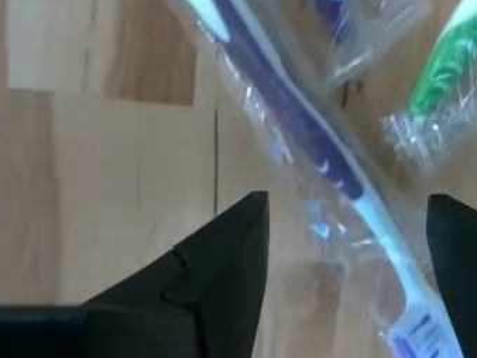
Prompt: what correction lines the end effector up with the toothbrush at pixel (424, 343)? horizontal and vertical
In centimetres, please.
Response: right by 2.2 cm, down by 4.0 cm

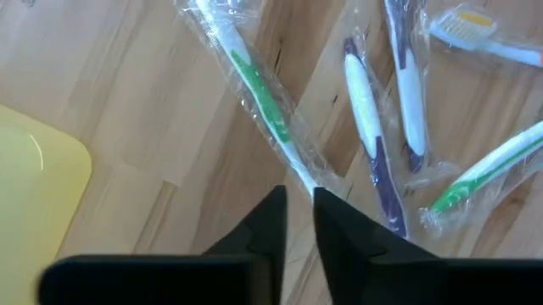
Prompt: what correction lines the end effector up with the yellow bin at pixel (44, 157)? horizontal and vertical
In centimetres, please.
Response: left by 14.3 cm, up by 0.0 cm

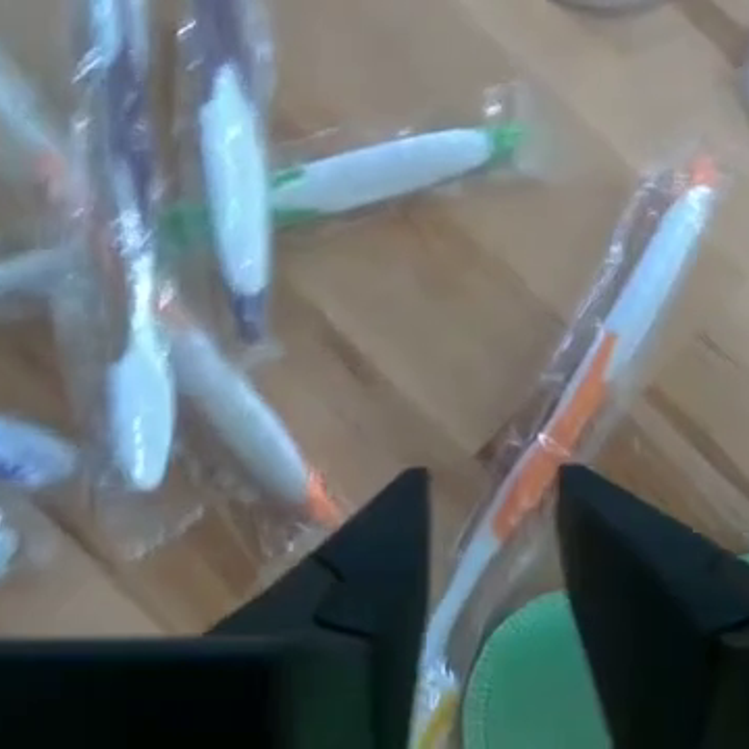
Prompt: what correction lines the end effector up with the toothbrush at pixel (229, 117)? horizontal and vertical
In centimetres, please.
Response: left by 6.4 cm, up by 5.7 cm

